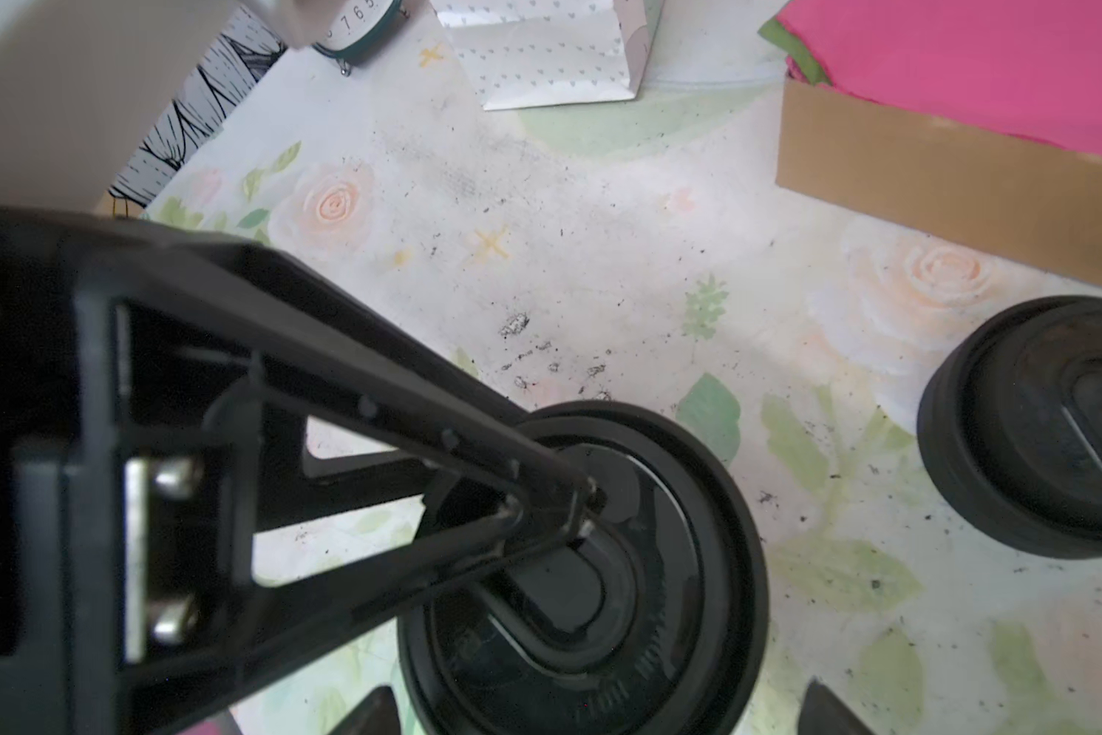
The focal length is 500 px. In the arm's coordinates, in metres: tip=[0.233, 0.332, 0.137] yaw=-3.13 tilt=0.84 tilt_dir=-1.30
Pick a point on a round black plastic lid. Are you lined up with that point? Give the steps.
Round black plastic lid: pixel (676, 574)
Going straight down, the gripper lands at: (607, 703)
Error right in the image ~ 0.014 m
Error up in the image ~ 0.023 m
Image right, in the arm's axes = (cos(yaw), sin(yaw)) = (cos(-3.13), sin(-3.13)) = (-1.000, -0.012)
Image up, in the arm's axes = (-sin(yaw), cos(yaw)) = (0.012, -1.000)
Move = error right * image right + error up * image up = 0.014 * (-1.000, -0.012) + 0.023 * (0.012, -1.000) = (-0.014, -0.023) m
New position = tip + move = (0.233, 0.332) + (-0.014, -0.023) = (0.219, 0.309) m
Distance to move = sqrt((-0.014)**2 + (-0.023)**2) = 0.027 m
Lined up (within 0.02 m)? 0.027 >= 0.02, so no
